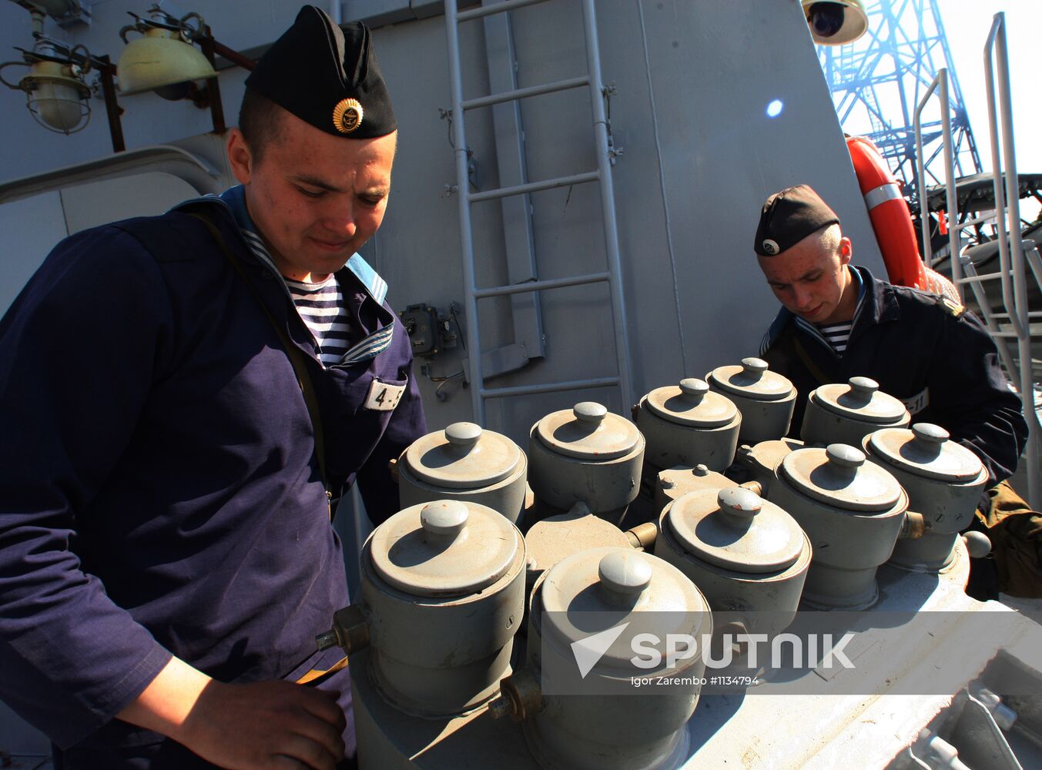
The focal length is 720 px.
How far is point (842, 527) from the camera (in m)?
0.92
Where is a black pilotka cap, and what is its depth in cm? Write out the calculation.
Location: (326, 77)
Edges: (275, 41), (396, 127)
Span in pixels = √((396 - 275)² + (127 - 41)²) = 148 px
True span ≈ 18.2 cm
Depth = focal length × true span / span in pixels = 720 × 18.2 / 148 = 88.5 cm
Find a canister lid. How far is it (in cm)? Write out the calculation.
Location: (618, 599)
Edges: (539, 597), (708, 605)
Span in pixels = √((708 - 539)² + (605 - 597)²) = 169 px
True span ≈ 16.8 cm
Depth = focal length × true span / span in pixels = 720 × 16.8 / 169 = 71.6 cm
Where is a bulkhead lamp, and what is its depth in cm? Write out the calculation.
Location: (162, 58)
Edges: (117, 71), (197, 48)
Span in pixels = √((197 - 117)² + (71 - 48)²) = 83 px
True span ≈ 24.4 cm
Depth = focal length × true span / span in pixels = 720 × 24.4 / 83 = 211.7 cm
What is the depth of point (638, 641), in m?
0.69
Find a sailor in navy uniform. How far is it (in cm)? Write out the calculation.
Location: (879, 335)
Edges: (758, 235), (1023, 447)
Span in pixels = √((1023 - 758)² + (447 - 235)²) = 339 px
True span ≈ 73.8 cm
Depth = focal length × true span / span in pixels = 720 × 73.8 / 339 = 156.7 cm
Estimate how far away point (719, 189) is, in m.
2.05
